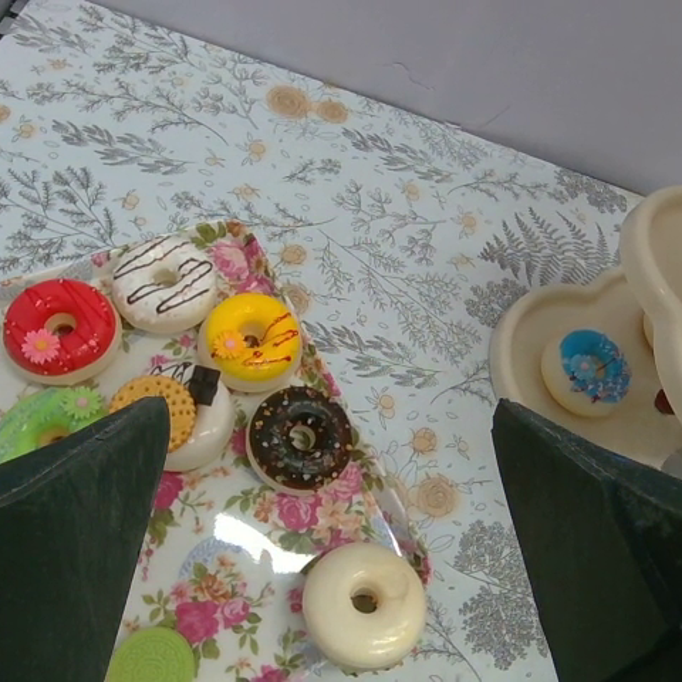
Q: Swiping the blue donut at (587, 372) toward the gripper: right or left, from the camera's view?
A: left
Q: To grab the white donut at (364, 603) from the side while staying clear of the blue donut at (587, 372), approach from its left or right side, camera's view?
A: left
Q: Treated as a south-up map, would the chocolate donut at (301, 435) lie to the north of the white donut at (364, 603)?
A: no
